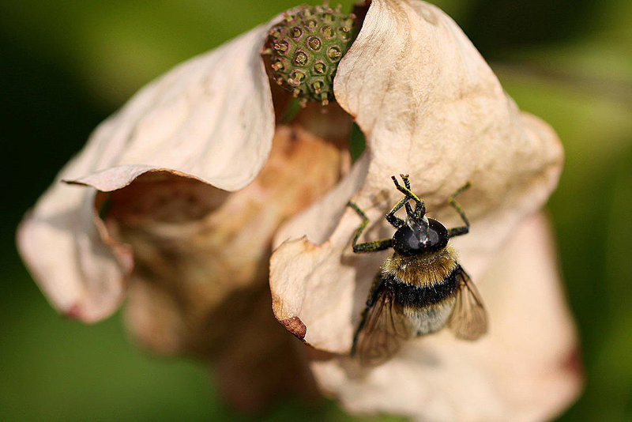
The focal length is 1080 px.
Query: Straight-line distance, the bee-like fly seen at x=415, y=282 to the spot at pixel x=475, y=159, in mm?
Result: My estimate is 12 mm.
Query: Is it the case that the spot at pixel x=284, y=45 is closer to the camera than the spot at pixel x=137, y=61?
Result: yes
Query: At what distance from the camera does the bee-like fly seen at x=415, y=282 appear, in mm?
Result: The bee-like fly seen at x=415, y=282 sits about 94 mm away.
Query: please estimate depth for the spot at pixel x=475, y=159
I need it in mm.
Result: Looks like 91 mm.
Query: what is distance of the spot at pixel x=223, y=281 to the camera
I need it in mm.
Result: Looks like 102 mm.
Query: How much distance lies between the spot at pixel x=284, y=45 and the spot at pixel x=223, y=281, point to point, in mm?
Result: 26 mm
